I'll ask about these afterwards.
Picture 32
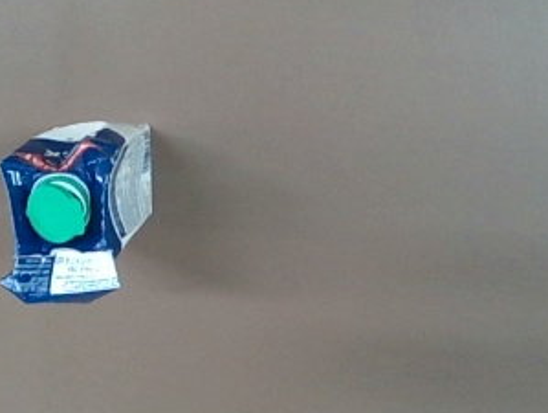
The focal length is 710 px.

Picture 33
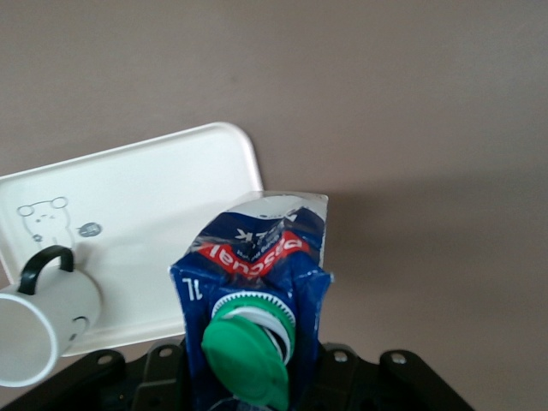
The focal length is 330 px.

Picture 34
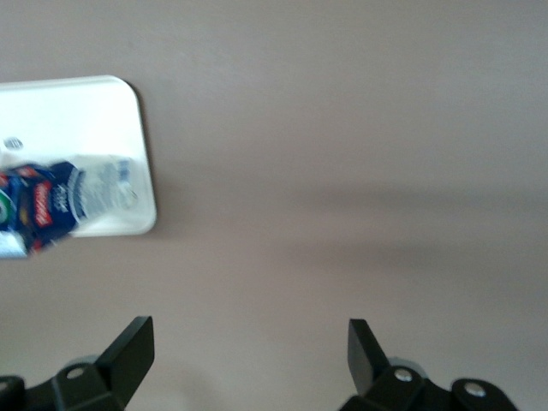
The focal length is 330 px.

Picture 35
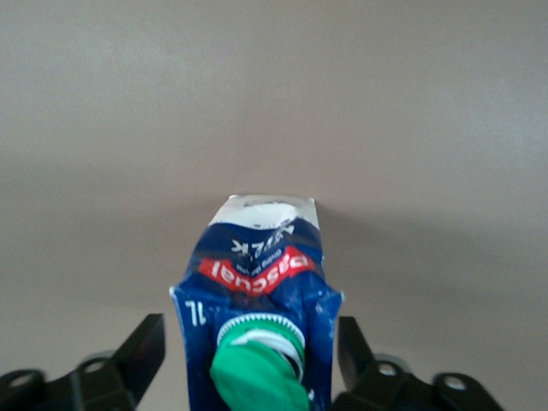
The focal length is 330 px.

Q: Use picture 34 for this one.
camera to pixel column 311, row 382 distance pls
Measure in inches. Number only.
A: 22.0
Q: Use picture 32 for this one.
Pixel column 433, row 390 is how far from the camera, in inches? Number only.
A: 23.7
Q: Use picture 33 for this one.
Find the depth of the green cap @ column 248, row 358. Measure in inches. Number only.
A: 3.9
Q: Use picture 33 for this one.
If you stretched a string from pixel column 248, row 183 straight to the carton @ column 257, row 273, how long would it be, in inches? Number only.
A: 9.8
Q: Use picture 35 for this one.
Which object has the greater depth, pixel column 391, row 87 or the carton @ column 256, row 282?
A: pixel column 391, row 87
